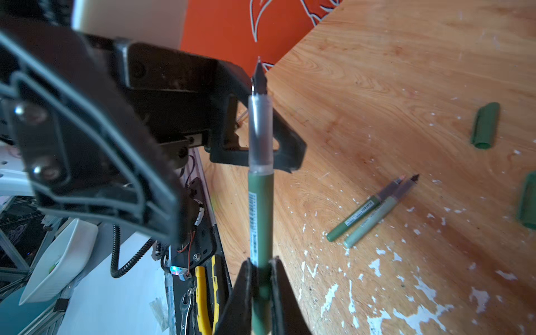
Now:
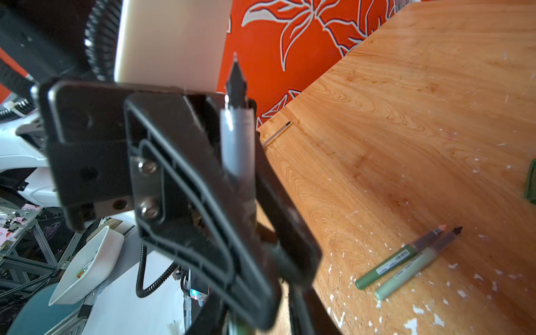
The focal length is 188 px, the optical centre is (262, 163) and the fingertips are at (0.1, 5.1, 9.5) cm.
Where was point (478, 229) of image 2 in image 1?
[432, 175]
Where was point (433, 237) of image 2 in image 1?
[394, 187]
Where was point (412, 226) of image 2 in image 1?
[377, 179]
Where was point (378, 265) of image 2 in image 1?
[347, 218]
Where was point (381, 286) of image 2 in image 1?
[349, 236]
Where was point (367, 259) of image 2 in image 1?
[337, 214]
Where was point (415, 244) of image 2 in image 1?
[379, 195]
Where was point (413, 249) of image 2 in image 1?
[377, 200]
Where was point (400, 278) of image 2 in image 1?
[365, 226]
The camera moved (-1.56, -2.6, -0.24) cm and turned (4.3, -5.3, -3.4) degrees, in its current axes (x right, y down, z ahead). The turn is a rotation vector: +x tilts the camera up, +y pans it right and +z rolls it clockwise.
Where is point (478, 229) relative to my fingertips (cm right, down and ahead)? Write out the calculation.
Match in image 1: (432, 175)
Lens distortion: small, but non-square pixels can throw off triangulation
Depth ~ 21.0 cm
Right of the camera ~ 24.3 cm
Down from the camera ~ 6.9 cm
From the fingertips = (right, down, depth) - fingertips = (24.3, 6.9, 21.0) - (0.1, 5.1, 9.5) = (24.2, 1.8, 11.5) cm
Between the fingers? no
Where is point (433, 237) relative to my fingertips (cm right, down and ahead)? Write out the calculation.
Match in image 1: (394, 187)
Lens distortion: small, but non-square pixels can throw off triangulation
Depth ~ 21.9 cm
Right of the camera ~ 20.1 cm
Down from the camera ~ 8.1 cm
From the fingertips = (right, down, depth) - fingertips = (20.1, 8.1, 21.9) - (0.1, 5.1, 9.5) = (20.0, 3.0, 12.4) cm
Between the fingers? no
